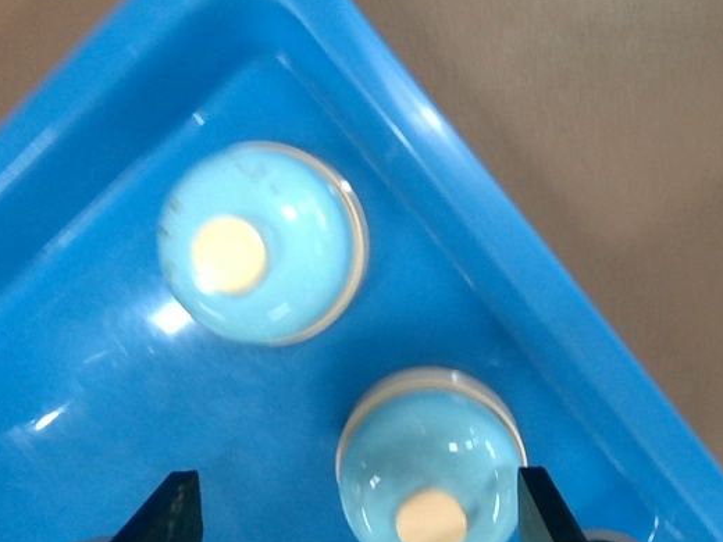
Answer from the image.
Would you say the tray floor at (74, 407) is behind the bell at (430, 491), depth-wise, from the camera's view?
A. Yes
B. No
A.
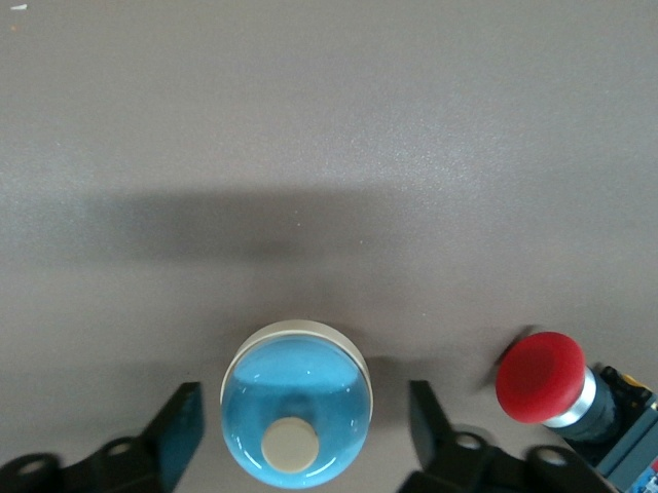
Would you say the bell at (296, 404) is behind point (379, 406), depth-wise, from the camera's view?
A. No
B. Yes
A.
